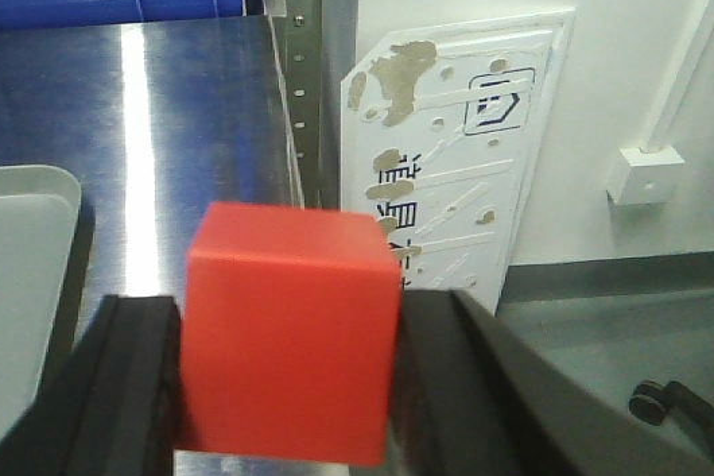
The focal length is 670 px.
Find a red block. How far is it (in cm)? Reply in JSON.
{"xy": [290, 328], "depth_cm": 9.9}
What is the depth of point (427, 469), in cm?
8.2
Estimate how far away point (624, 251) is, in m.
1.189
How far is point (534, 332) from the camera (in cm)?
125.6
